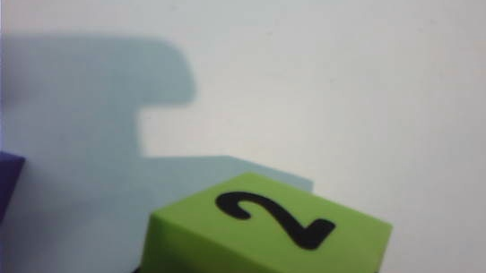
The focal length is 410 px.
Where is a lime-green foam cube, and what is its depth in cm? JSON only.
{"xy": [254, 255], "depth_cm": 7.9}
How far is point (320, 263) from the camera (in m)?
0.084
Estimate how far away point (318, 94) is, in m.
0.175
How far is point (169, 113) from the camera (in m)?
0.158
